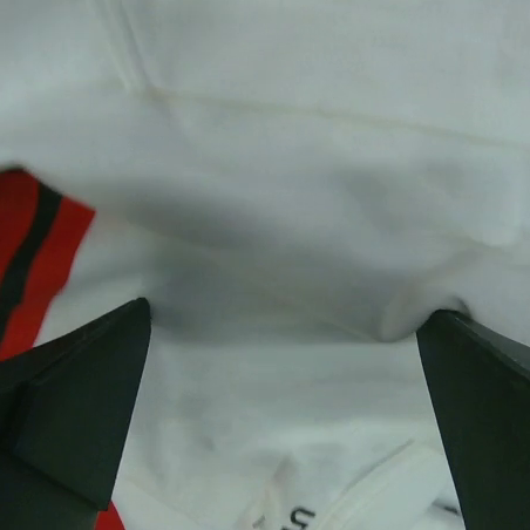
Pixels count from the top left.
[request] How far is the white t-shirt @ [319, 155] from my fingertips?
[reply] 5.2 cm
